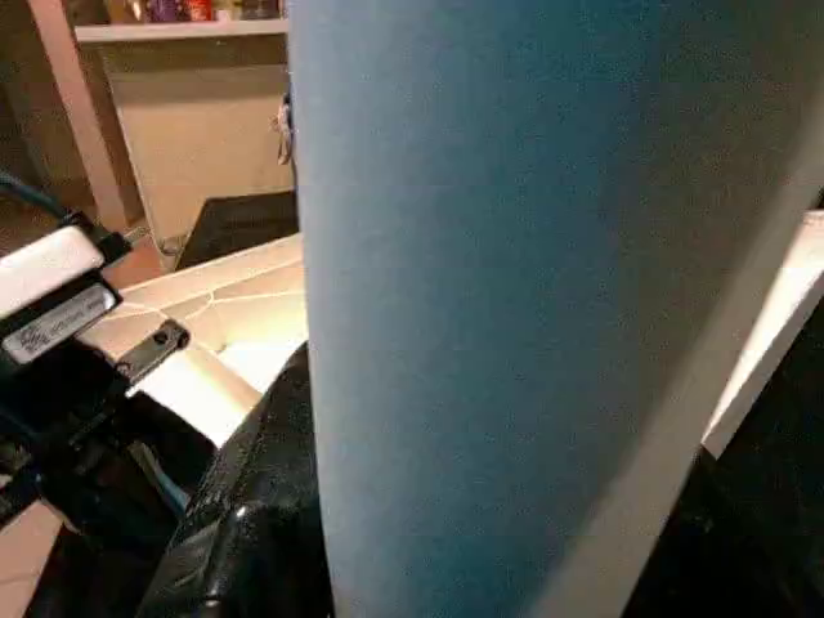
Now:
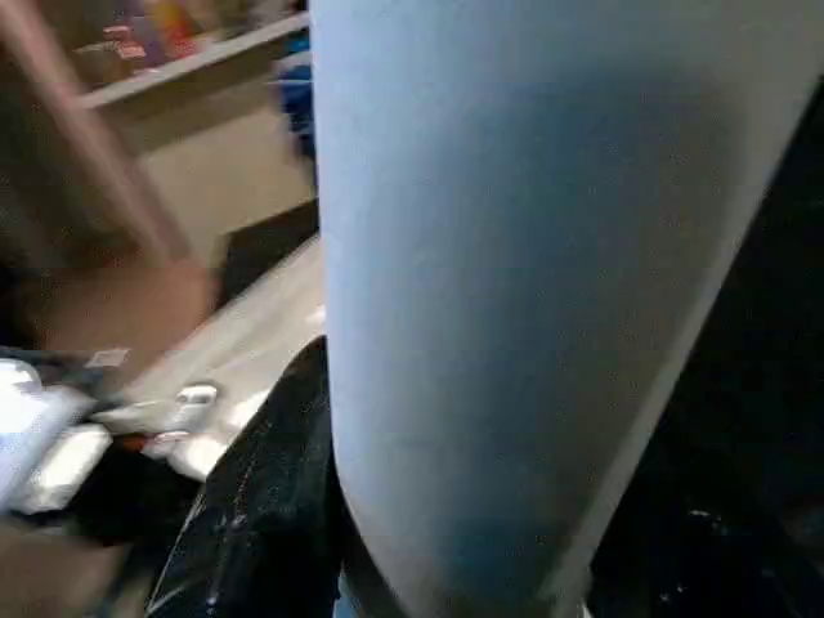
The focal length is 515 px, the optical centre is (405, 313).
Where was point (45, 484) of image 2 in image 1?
out of view
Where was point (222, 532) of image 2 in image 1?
on the gripper
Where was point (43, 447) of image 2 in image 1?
out of view
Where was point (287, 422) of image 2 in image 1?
on the gripper
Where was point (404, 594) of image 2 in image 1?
out of view
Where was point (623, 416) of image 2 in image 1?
on the gripper
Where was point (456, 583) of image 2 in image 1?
out of view
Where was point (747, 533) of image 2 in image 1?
on the gripper
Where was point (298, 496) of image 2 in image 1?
on the gripper
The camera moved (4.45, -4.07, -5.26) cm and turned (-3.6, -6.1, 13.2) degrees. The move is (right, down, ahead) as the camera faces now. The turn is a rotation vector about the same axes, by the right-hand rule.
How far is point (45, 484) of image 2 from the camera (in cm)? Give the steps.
Match in image 1: out of view, so can't triangulate
Depth by eye ≈ 24.8 cm
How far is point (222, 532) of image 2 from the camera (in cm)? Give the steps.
Match in image 1: it moves with the camera, so can't triangulate
Depth by eye ≈ 6.2 cm
